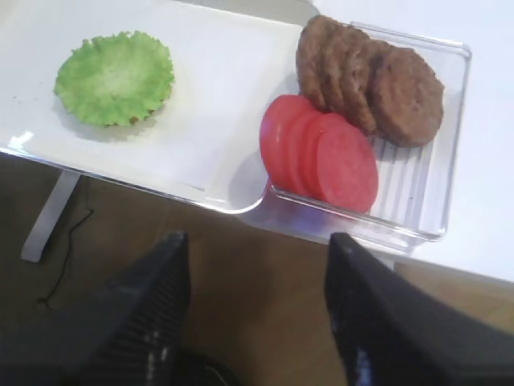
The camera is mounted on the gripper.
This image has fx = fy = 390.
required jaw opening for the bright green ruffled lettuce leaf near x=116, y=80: 11.2 cm
